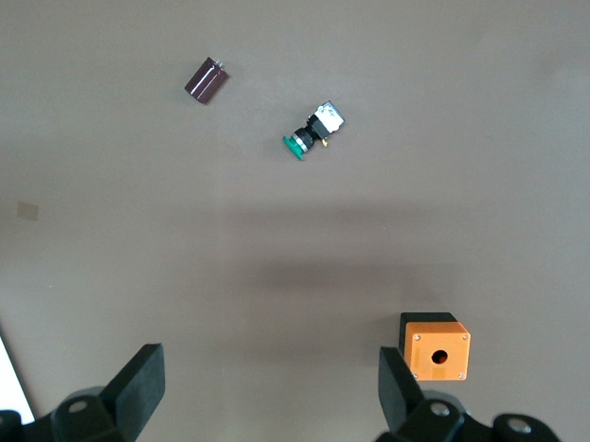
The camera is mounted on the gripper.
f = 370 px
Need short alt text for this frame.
Gripper above scattered parts on a plain surface

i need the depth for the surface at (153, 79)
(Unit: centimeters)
By my estimate, the surface at (153, 79) is 48.5 cm from the camera.

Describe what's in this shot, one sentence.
Two black gripper fingers reach over a grey-beige surface holding a dark maroon cylinder, a push-button-like part with a green cap, and an orange and black box.

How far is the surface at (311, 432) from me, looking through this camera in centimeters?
From the lens, the surface at (311, 432) is about 59.1 cm away.

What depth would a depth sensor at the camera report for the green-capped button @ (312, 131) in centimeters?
The camera is separated from the green-capped button @ (312, 131) by 47.3 cm.

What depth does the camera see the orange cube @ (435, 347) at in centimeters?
The orange cube @ (435, 347) sits 49.1 cm from the camera.

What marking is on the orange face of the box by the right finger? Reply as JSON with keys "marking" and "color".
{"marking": "round hole or dot near the center", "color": "black"}

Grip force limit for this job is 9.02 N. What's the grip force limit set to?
9.02 N

